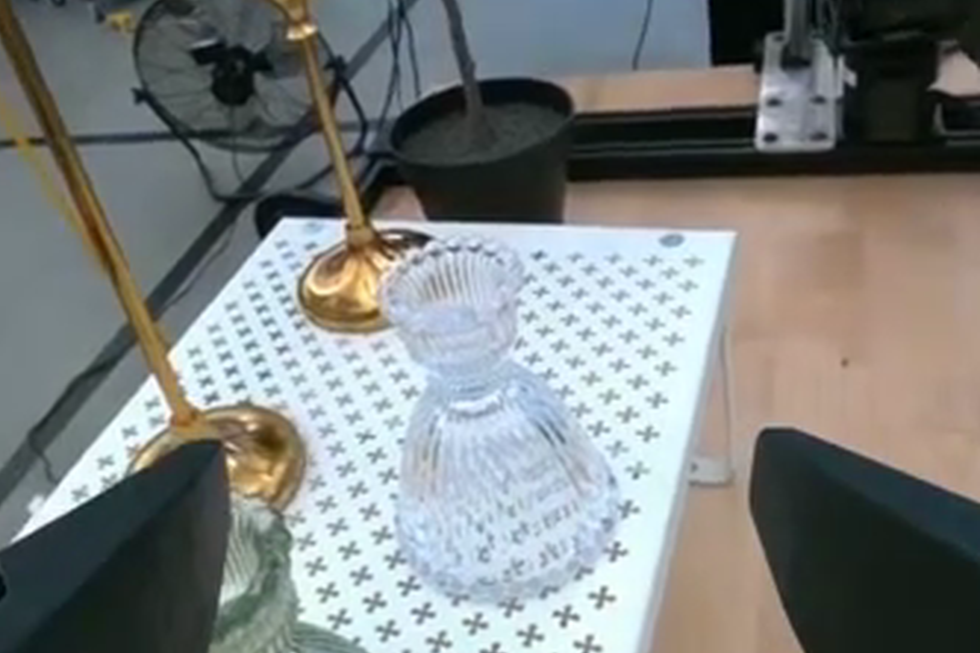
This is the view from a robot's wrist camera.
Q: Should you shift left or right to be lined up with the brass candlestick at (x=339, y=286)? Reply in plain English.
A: To line up with the brass candlestick at (x=339, y=286), the gripper must shift left.
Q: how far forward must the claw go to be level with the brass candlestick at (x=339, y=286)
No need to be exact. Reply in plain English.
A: For the fingertips to be even with the brass candlestick at (x=339, y=286), the arm must advance 11 inches.
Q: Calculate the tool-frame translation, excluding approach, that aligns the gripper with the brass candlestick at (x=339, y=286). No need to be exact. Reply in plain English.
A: The in-plane displacement from the gripper axis to the brass candlestick at (x=339, y=286) amounts to 1 inch left and 3 inches down.
